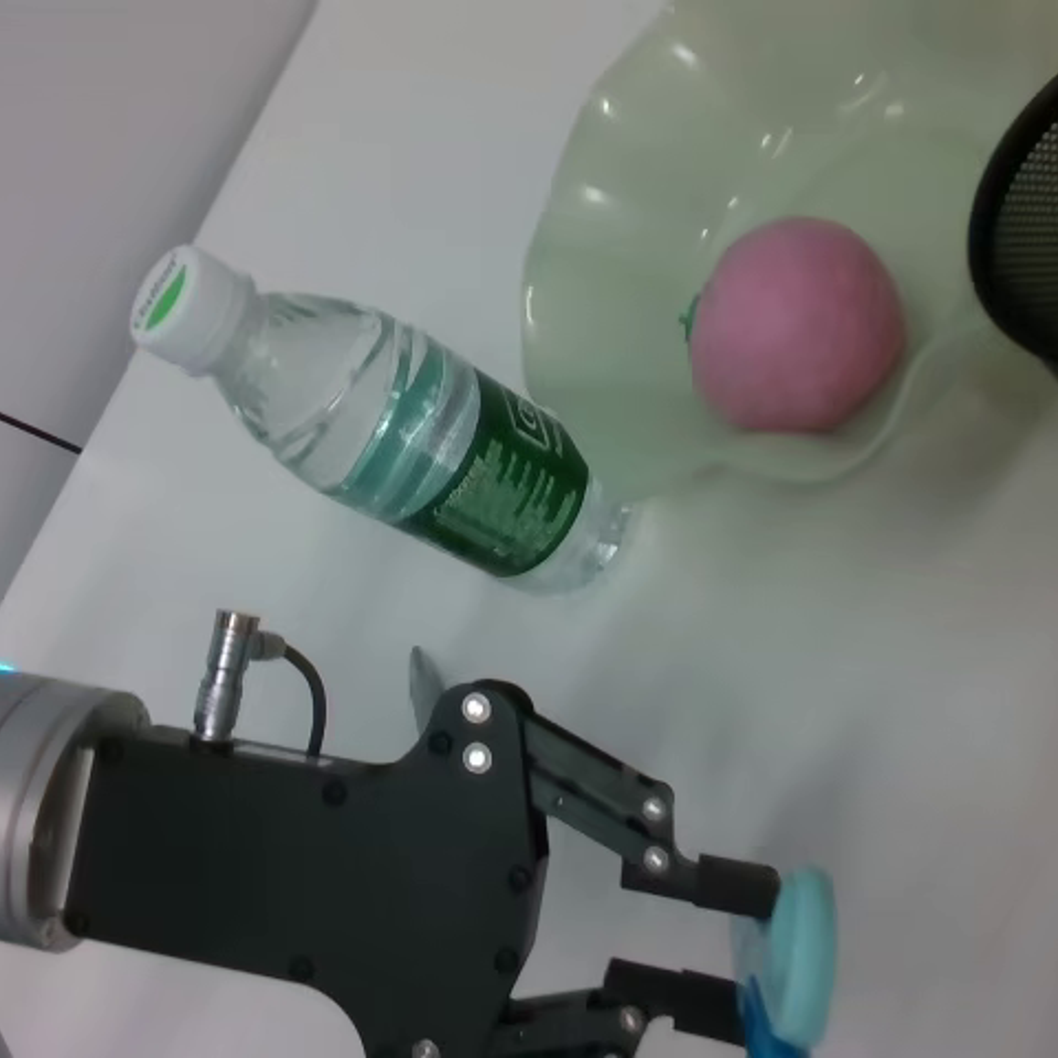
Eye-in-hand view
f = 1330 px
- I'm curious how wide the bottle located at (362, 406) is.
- roughly 5.7 centimetres
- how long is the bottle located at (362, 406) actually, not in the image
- roughly 17.9 centimetres
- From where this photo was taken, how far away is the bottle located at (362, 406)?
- roughly 39.6 centimetres
